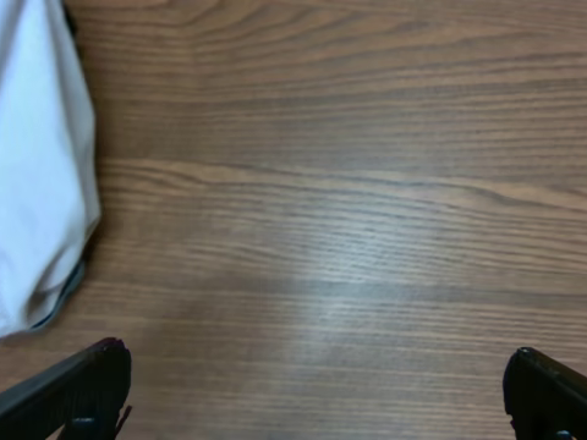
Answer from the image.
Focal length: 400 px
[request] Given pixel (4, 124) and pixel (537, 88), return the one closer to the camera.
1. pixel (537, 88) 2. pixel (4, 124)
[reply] 2. pixel (4, 124)
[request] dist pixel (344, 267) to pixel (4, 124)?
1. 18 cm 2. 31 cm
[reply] 1. 18 cm
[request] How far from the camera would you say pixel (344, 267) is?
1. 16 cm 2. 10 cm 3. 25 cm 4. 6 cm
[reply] 3. 25 cm
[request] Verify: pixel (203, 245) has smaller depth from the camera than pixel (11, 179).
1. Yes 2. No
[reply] 2. No
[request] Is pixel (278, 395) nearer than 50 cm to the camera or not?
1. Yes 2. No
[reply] 1. Yes
